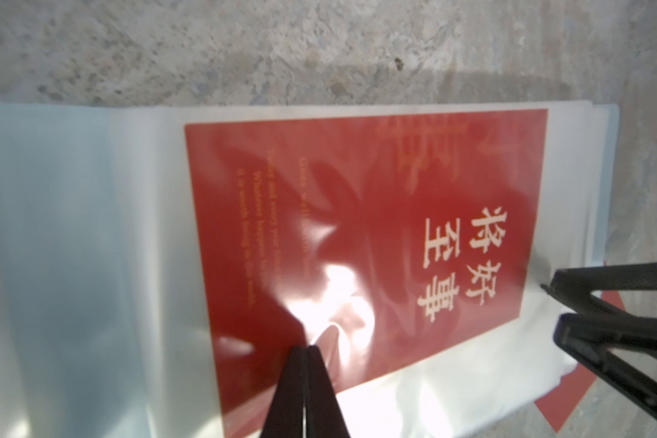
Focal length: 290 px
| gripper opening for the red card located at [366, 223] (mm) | 96 |
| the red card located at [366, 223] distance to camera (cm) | 10.4 |
